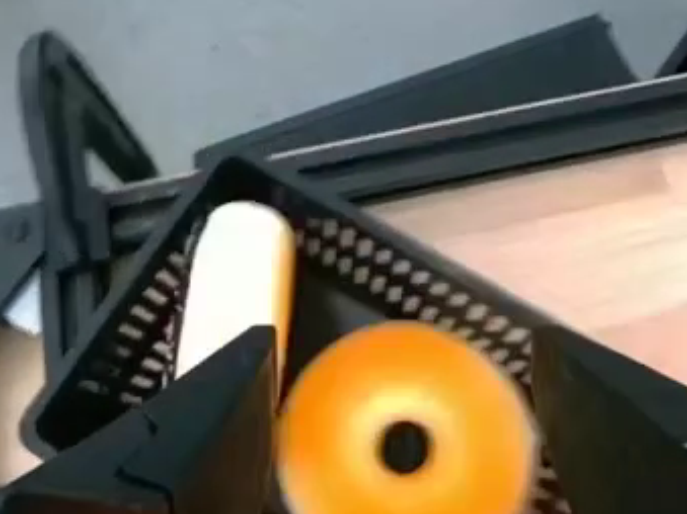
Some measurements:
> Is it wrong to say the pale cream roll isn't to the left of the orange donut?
Yes.
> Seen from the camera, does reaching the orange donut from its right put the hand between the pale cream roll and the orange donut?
No.
